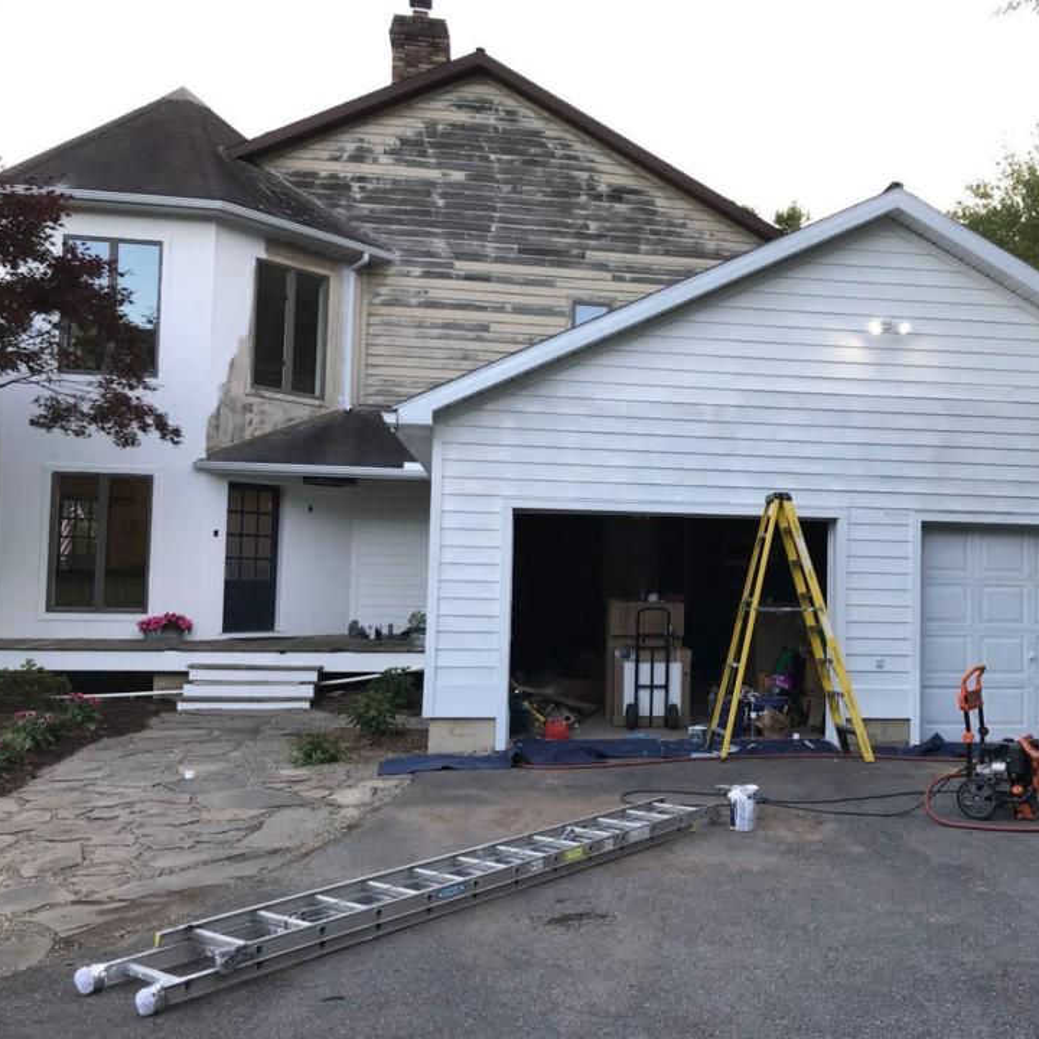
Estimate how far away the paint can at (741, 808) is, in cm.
678.1
